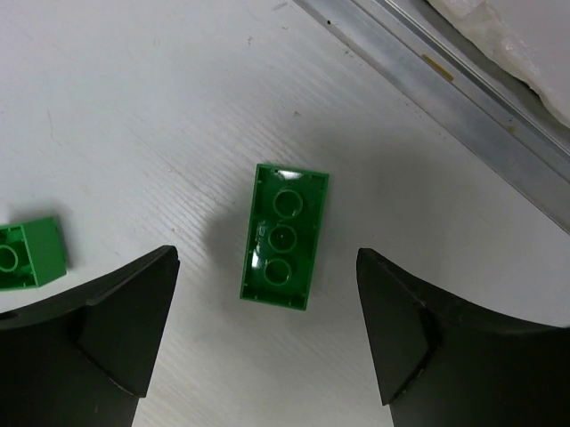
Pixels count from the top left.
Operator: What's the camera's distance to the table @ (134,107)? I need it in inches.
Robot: 6.6 inches.
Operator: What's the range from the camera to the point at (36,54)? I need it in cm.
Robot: 16.8 centimeters.
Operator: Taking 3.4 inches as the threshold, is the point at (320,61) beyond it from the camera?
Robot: Yes.
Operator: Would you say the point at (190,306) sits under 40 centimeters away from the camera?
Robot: Yes.
